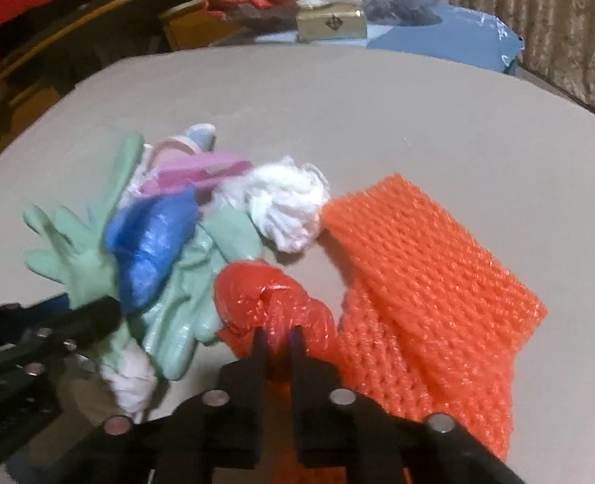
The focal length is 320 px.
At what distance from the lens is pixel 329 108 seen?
0.32 metres

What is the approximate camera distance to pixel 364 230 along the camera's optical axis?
0.17 metres

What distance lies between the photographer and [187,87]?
0.44 metres

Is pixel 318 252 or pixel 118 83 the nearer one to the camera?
pixel 318 252

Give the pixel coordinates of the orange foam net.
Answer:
(422, 283)

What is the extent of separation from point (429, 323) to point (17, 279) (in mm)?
373

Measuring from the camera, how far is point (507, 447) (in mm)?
101

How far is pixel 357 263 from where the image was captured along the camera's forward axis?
16.5 cm

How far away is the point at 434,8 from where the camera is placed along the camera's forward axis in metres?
0.51

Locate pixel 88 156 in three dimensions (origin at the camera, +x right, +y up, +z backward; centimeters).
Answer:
(-29.0, 12.4, -36.9)

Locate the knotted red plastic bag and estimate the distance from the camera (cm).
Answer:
(271, 298), 14.0 cm

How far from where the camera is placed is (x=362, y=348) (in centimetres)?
14.8

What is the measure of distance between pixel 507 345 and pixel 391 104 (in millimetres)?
272

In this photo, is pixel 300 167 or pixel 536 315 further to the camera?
pixel 300 167

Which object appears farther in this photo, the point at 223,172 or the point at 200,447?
the point at 223,172

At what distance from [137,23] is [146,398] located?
4.739 ft

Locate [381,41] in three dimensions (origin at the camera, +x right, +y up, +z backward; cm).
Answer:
(14.6, 33.6, -45.1)

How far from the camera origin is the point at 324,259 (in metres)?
0.20

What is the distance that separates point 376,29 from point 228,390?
644mm
